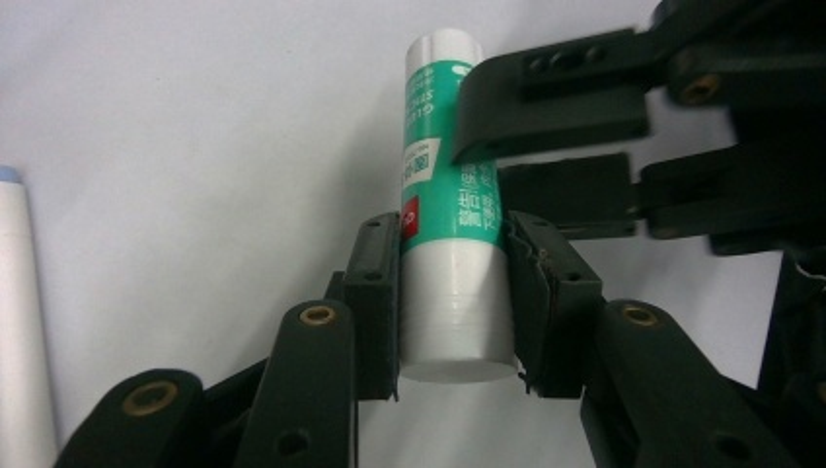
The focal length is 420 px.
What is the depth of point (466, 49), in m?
0.107
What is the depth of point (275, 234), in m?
0.162
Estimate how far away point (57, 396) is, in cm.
13.6
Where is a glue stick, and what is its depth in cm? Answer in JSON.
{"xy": [456, 322], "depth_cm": 7.5}
